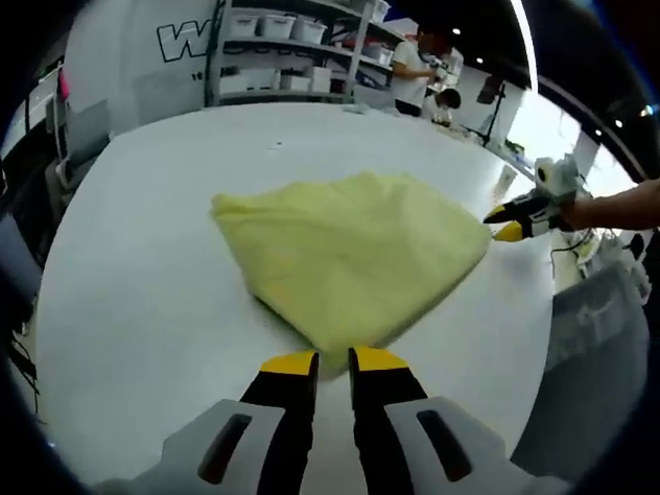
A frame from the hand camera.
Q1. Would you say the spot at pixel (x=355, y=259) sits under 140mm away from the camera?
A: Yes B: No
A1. B

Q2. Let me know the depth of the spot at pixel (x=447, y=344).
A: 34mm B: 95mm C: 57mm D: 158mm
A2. D

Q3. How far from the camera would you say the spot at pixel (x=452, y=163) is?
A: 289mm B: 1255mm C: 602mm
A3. C

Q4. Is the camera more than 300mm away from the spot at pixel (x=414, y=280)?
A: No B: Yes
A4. A

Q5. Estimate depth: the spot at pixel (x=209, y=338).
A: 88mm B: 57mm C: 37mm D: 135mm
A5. D

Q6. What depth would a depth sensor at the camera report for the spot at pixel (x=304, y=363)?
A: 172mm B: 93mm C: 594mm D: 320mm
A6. B

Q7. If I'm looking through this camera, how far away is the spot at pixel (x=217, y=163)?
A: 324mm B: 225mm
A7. A

